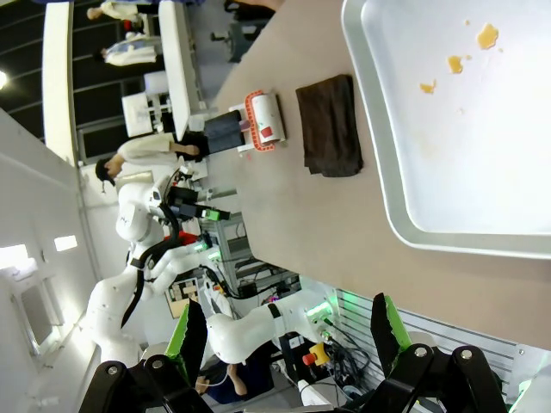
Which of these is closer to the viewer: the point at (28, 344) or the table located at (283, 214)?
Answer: table located at (283, 214)
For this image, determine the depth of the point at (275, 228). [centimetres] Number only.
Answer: 87
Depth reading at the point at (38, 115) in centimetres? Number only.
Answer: 456
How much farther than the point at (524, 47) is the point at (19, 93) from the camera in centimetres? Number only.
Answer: 413
